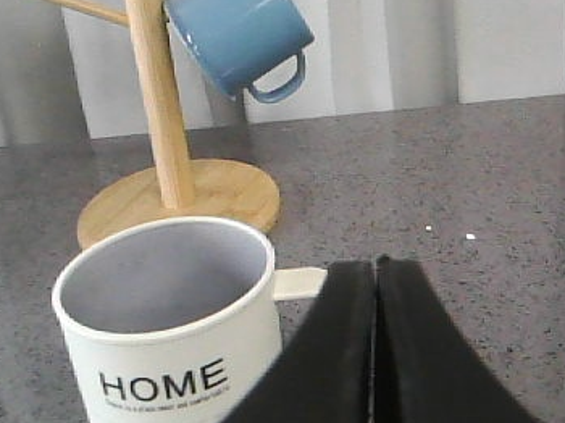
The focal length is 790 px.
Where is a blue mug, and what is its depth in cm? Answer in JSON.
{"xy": [238, 23], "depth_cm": 46.1}
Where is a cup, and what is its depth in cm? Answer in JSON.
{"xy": [167, 305], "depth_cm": 34.7}
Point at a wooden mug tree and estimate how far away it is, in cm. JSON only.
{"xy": [179, 184], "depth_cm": 51.4}
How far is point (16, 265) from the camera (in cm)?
48.7
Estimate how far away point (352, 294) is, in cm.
10.1
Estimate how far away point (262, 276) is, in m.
0.296
